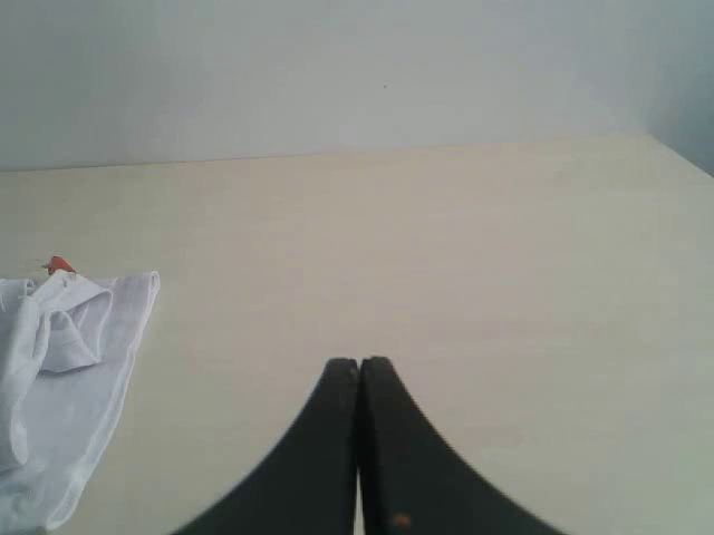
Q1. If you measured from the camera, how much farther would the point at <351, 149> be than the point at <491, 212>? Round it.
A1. 13 cm

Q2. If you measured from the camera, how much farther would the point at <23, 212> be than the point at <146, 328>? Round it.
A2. 15 cm

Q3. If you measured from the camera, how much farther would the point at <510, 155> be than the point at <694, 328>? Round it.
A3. 26 cm

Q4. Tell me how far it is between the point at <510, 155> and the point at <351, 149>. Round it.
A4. 19 cm

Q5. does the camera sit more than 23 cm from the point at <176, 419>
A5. yes

